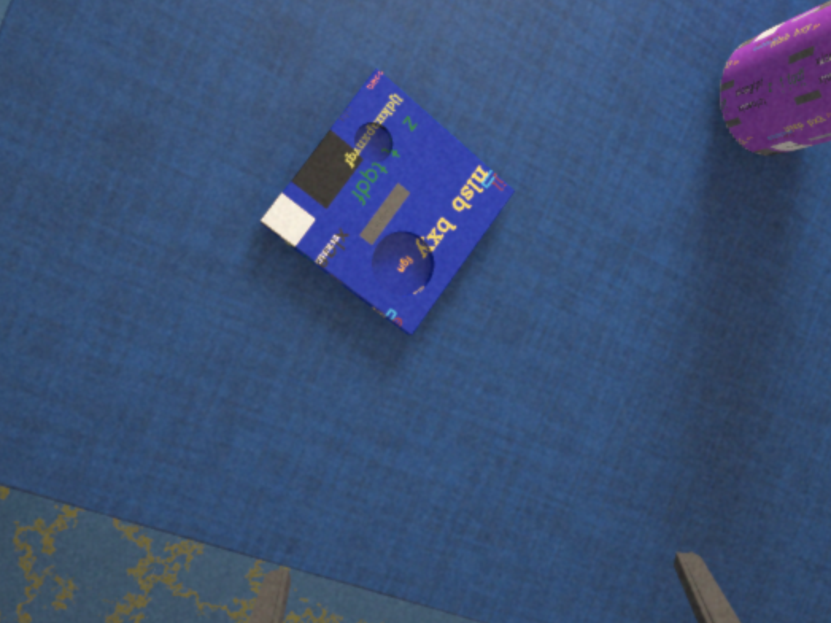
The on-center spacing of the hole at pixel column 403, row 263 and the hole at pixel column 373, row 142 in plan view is 5.8 cm.
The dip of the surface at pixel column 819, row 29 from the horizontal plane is 90°.
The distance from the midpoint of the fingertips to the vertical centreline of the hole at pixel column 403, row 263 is 8.2 cm.
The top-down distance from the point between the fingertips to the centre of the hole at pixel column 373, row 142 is 13.4 cm.
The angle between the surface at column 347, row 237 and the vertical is 90°.
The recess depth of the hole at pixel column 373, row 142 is 0.5 cm.
